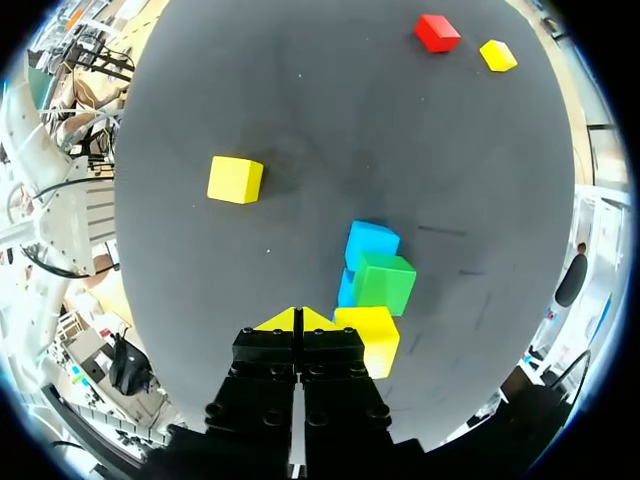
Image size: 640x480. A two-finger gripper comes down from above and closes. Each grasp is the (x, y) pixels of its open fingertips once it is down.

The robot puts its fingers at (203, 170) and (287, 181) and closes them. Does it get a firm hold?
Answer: Yes

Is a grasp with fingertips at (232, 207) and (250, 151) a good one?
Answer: Yes

